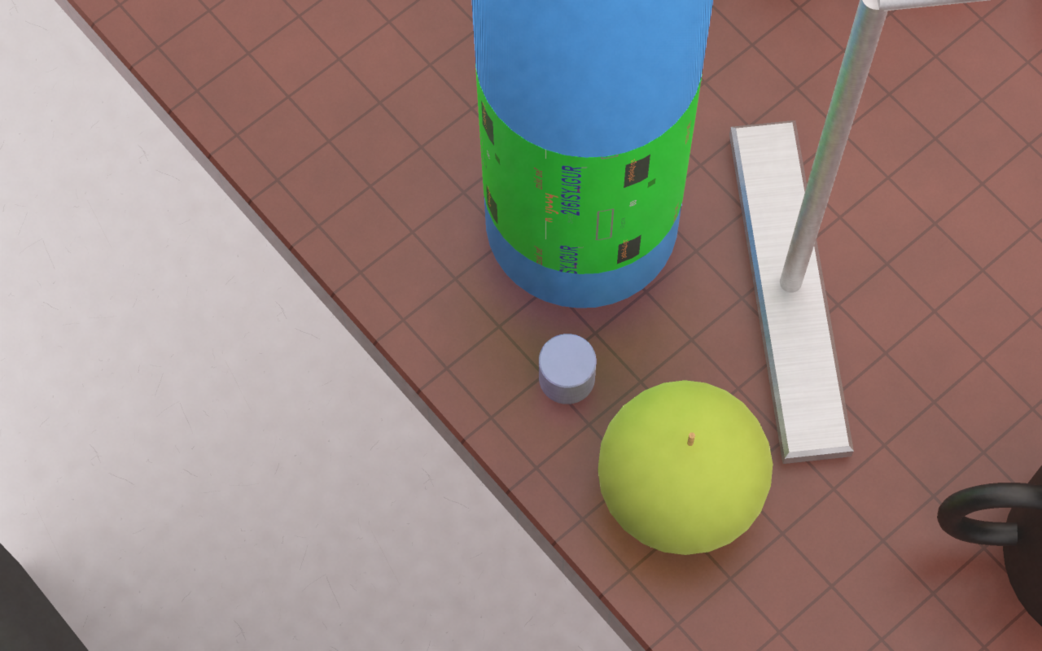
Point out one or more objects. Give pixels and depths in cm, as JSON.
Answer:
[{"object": "cylinder", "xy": [566, 369], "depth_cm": 88.1}]

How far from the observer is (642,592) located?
869 mm

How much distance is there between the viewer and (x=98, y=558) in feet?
5.580

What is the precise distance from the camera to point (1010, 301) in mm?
915

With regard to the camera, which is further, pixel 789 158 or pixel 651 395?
pixel 789 158

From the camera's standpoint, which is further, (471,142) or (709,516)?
(471,142)

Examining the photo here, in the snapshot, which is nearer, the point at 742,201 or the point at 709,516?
the point at 709,516

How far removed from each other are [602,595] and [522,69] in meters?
0.254

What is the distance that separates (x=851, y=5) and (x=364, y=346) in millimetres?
282

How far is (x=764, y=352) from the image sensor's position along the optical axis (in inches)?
35.64

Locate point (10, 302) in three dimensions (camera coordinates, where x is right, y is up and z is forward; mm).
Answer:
(-445, 20, 1784)

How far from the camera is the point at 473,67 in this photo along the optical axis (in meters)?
0.961

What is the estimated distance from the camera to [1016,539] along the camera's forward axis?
848 mm

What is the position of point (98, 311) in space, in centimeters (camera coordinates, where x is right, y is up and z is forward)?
(-36.8, 1.2, 178.1)

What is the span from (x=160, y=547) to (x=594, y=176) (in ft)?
3.290

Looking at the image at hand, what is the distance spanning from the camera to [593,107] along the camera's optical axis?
0.733 meters

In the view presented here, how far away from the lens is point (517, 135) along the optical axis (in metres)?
0.776

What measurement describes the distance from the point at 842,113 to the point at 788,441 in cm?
18.7
